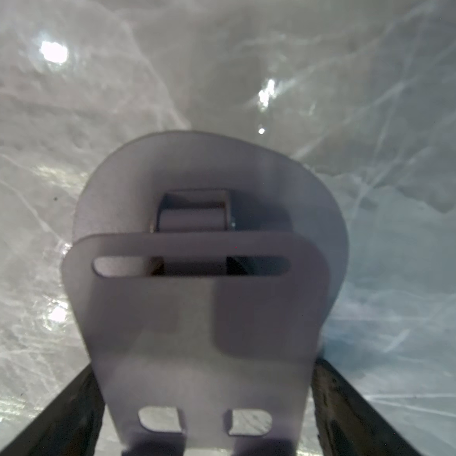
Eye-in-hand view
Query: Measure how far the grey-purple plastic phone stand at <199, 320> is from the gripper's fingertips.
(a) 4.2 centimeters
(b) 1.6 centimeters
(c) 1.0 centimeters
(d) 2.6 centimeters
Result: a
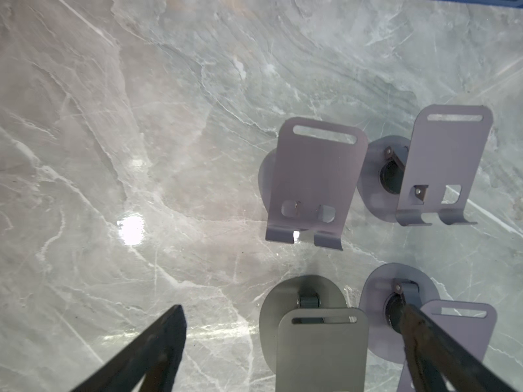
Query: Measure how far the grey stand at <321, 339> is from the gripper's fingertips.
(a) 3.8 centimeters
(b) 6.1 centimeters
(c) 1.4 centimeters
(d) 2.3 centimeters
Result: b
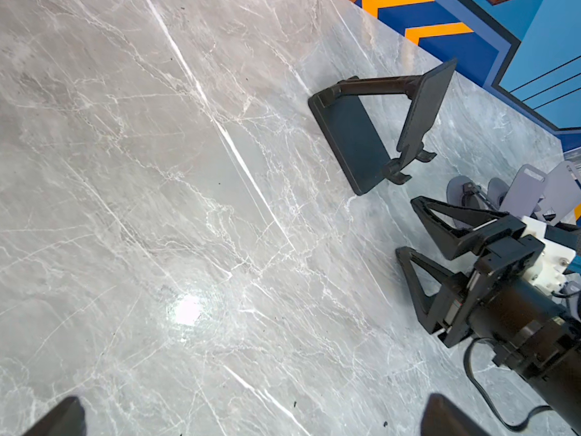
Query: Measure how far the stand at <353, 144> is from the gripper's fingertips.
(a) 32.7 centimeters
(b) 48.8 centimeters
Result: a
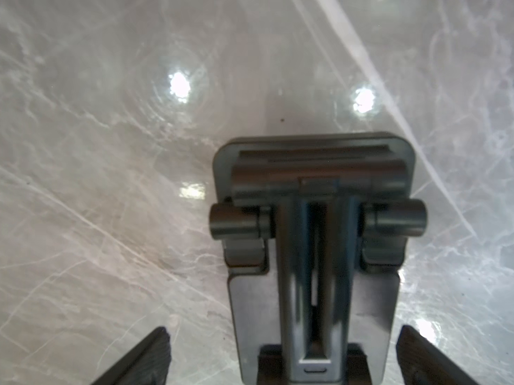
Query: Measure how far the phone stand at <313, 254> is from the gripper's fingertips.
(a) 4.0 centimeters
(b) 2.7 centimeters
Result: a
